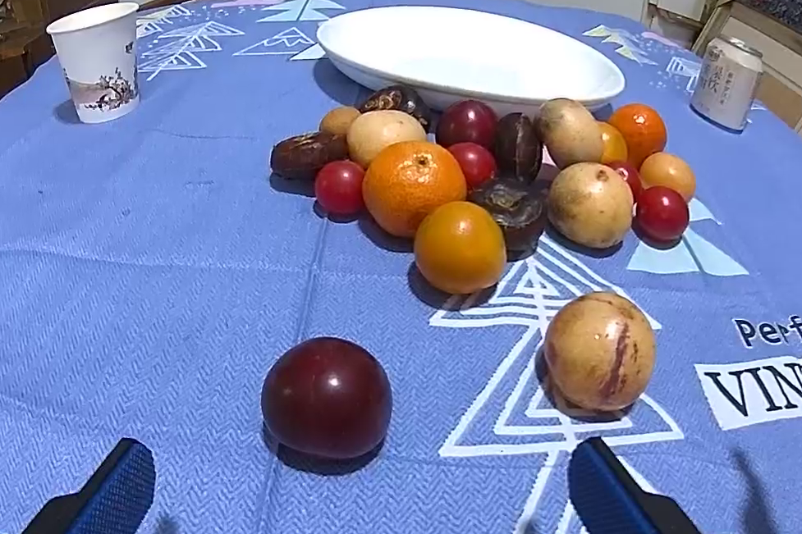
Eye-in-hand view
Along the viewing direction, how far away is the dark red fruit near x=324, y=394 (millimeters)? Estimated at 138 millimeters.
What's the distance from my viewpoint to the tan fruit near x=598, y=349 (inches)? About 6.1 inches from the camera.
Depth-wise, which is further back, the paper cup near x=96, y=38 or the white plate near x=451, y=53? The white plate is more distant.
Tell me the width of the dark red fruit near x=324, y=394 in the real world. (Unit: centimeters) Looks like 3.7 centimeters.
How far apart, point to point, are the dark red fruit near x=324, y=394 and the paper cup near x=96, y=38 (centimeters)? They're about 31.3 centimeters apart.
